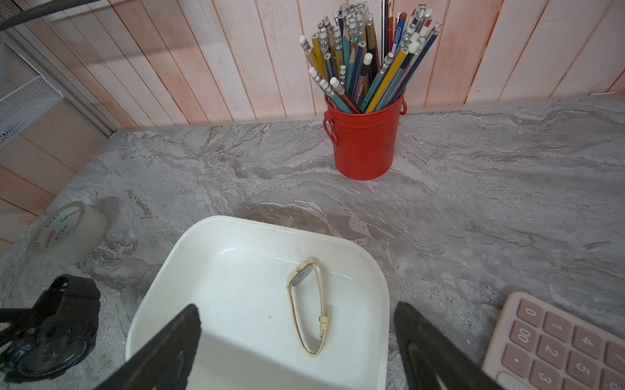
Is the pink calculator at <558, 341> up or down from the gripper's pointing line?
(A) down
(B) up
A
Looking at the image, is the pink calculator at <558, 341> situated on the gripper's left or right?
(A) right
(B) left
A
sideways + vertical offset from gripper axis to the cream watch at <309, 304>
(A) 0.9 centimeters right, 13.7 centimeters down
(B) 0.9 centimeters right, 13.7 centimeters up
A
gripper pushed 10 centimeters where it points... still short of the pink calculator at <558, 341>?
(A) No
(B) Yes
A
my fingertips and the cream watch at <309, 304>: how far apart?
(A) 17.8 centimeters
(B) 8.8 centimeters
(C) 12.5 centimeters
A
